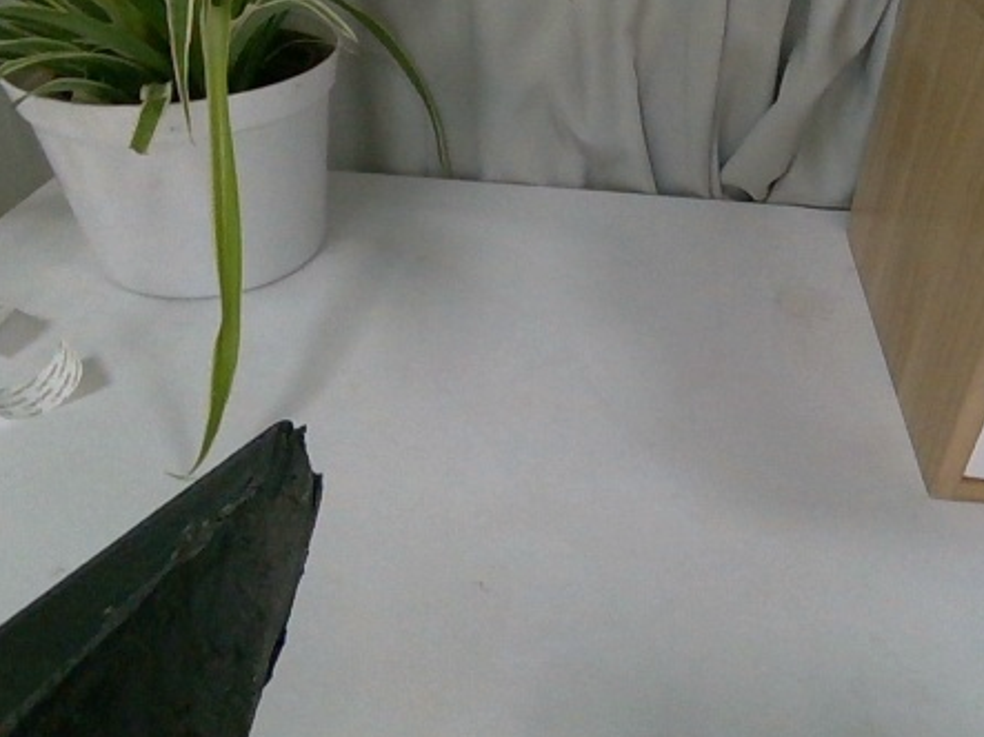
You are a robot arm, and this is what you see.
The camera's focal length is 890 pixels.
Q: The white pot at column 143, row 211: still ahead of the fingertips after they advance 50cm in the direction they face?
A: Nope
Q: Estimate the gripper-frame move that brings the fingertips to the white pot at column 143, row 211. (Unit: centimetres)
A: Shift 24.5cm to the left, 13.2cm down and 35.1cm forward.
